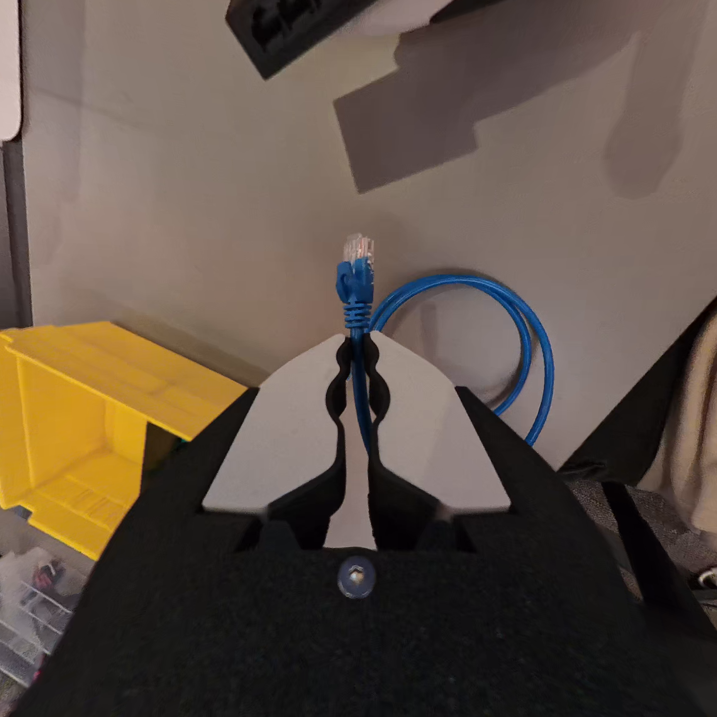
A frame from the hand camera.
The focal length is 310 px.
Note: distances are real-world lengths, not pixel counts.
Question: For the log: distance between pixel <580, 234> and pixel <465, 583>?
Answer: 24.4 centimeters

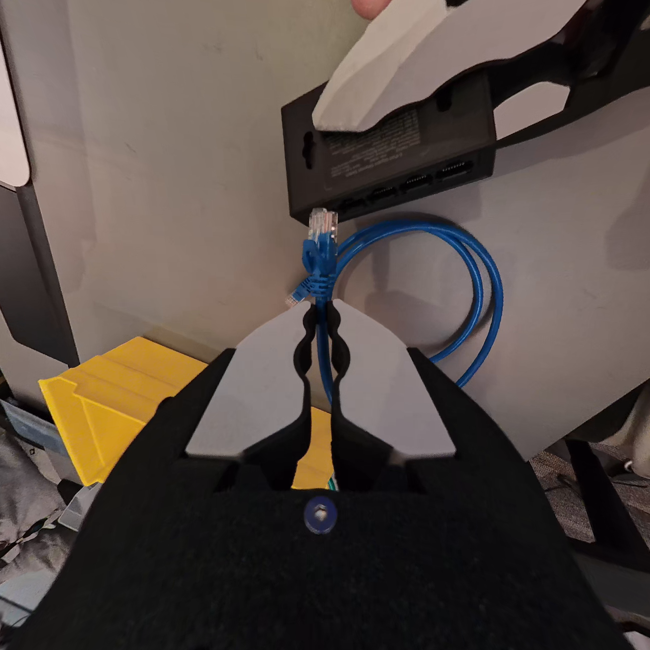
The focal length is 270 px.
Question: For the log: distance between pixel <247, 446> and pixel <407, 560>?
Answer: 3.9 centimeters

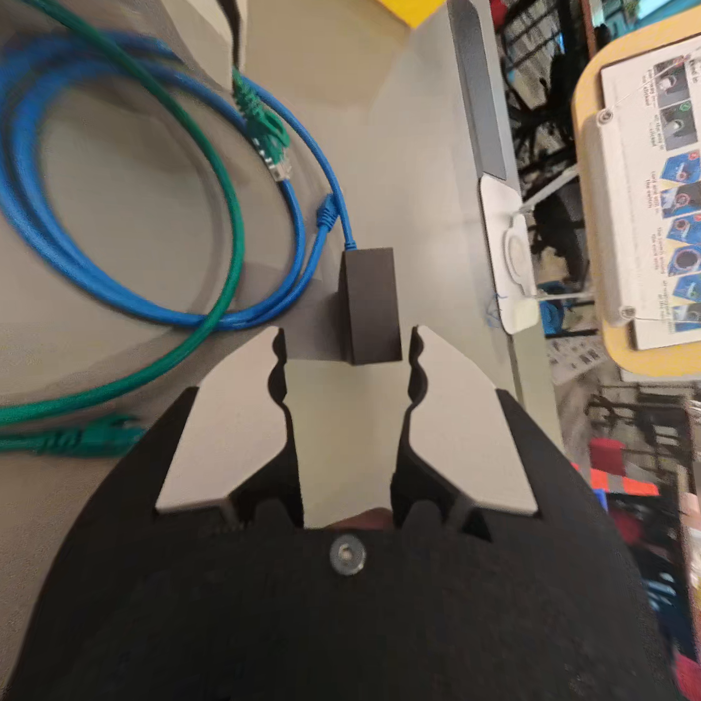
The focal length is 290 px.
Question: For the log: distance between pixel <226, 350> and pixel <210, 238>?
Answer: 6.1 centimeters

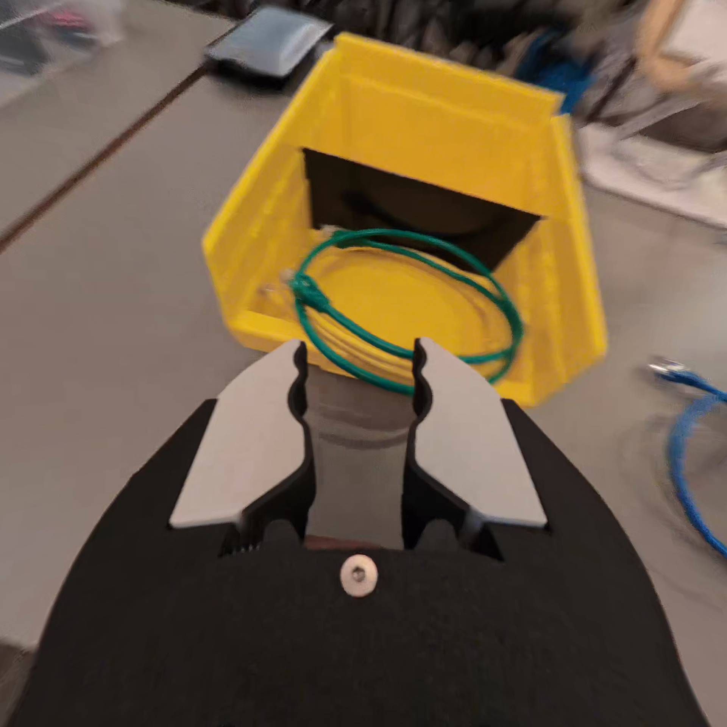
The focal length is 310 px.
Question: For the log: distance between pixel <654, 137> and pixel <444, 505>?
Answer: 312.0 centimeters

